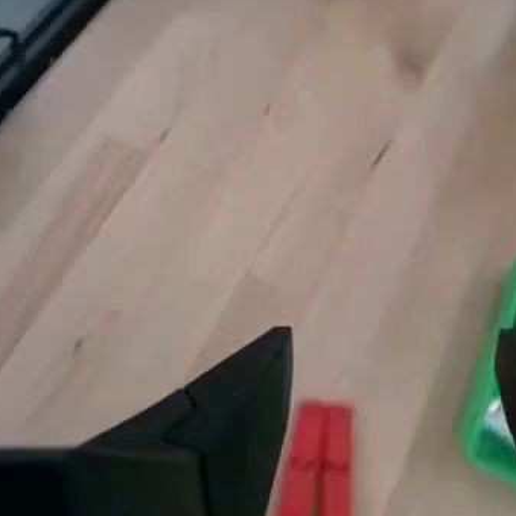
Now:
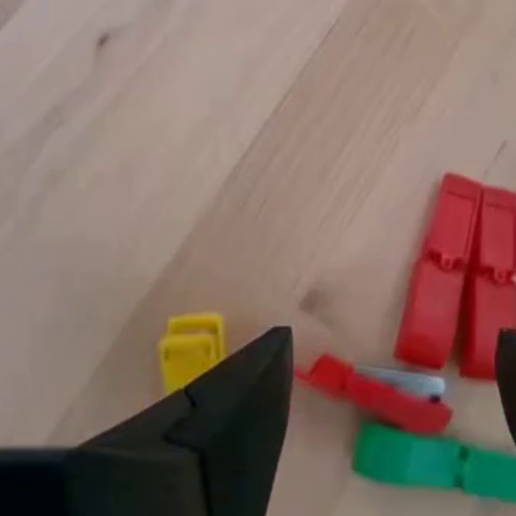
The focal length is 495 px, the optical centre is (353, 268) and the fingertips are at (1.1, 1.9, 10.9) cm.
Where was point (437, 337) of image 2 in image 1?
[300, 515]
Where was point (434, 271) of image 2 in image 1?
[294, 472]
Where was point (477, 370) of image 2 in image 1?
out of view
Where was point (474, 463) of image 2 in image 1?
out of view
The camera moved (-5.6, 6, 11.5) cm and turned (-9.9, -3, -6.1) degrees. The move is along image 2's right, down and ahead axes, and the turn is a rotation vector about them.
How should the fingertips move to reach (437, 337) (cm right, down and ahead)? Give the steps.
Match in image 1: (300, 515)
Lens distortion: small
Without the rotation = (300, 515) rotated by (9.9, 3, 6.1) degrees = (309, 410)
Shift in x = 309 − 437 = -128 px
Pixels from centre = 309 − 353 = -44 px
Depth = (focal length × move right − pixels from centre × move ahead) / shift = (495 × (-5.6) − (-44) × 11.5) / (-128) = (-2772 − (-506)) / (-128) = -2266 / (-128) = 17.7 cm
Right of the camera = (x − centre x) × depth / focal length = (437 − 353) × 17.7 / 495 = 3.0 cm
Down from the camera = (y − centre y) × depth / focal length = (337 − 268) × 17.7 / 495 = 2.5 cm
From the fingertips = (right, down, depth) − fingertips = (3.0, 2.5, 17.7) − (1.1, 1.9, 10.9) = (1.9, 0.6, 6.8) cm
Would the fingertips close on that exact spot? no
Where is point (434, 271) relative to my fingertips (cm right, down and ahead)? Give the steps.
Match in image 1: (294, 472)
Lens distortion: small
Without the rotation = (294, 472) rotated by (9.9, 3, 6.1) degrees = (307, 371)
Shift in x = 307 − 434 = -127 px
Pixels from centre = 307 − 353 = -46 px
Depth = (focal length × move right − pixels from centre × move ahead) / shift = (495 × (-5.6) − (-46) × 11.5) / (-127) = (-2772 − (-529)) / (-127) = -2243 / (-127) = 17.7 cm
Right of the camera = (x − centre x) × depth / focal length = (434 − 353) × 17.7 / 495 = 2.9 cm
Down from the camera = (y − centre y) × depth / focal length = (271 − 268) × 17.7 / 495 = 0.1 cm
From the fingertips = (right, down, depth) − fingertips = (2.9, 0.1, 17.7) − (1.1, 1.9, 10.9) = (1.8, -1.8, 6.8) cm
Would the fingertips close on that exact spot? no
